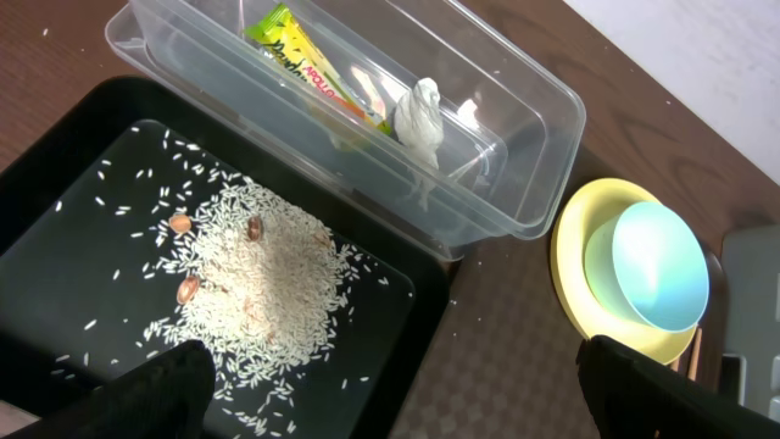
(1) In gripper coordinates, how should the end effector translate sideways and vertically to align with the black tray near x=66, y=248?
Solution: 20.7 centimetres to the left / 5.3 centimetres down.
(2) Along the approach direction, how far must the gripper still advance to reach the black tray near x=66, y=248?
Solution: 14.4 centimetres.
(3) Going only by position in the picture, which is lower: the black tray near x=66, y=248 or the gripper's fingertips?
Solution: The gripper's fingertips.
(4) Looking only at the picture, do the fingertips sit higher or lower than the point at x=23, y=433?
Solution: Higher.
